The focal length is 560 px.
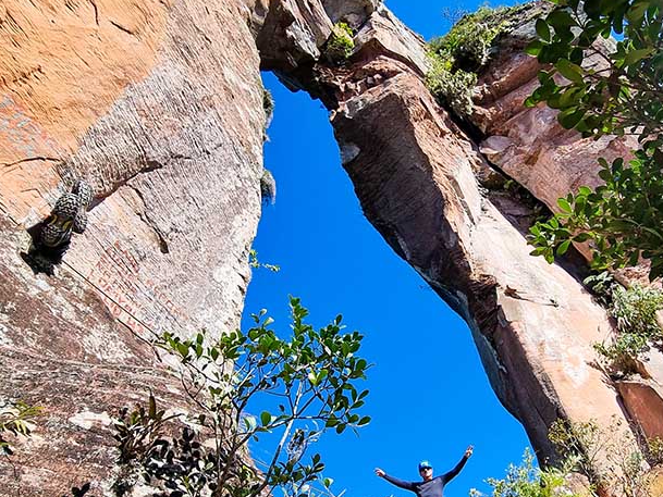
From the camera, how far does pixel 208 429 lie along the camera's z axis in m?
3.19

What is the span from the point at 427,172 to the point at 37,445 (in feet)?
40.9

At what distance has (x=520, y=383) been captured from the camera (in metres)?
11.5

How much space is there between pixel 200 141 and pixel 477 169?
1003 centimetres

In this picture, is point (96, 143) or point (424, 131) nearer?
point (96, 143)

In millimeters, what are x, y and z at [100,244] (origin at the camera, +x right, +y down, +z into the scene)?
(-2201, -47, 5691)

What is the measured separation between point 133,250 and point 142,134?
1393 millimetres

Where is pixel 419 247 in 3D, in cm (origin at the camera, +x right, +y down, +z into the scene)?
(225, -3, 1405)

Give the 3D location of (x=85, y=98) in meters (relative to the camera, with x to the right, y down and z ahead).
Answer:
(-2.40, -1.49, 5.81)

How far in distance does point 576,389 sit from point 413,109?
26.9 feet

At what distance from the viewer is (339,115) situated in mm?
15580

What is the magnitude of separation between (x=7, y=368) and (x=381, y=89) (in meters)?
13.6

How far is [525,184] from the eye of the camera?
15.1 m

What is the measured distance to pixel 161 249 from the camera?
6499 mm

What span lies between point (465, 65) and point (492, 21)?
1871 mm

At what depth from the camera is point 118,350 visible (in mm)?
4740

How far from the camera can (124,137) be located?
20.6 ft

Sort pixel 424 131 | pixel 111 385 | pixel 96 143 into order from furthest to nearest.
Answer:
pixel 424 131 > pixel 96 143 > pixel 111 385

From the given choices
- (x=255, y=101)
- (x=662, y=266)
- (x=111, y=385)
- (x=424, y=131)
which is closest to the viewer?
(x=111, y=385)

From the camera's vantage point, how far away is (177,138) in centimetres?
717

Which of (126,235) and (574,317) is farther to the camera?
(574,317)

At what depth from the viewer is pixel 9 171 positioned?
488 cm
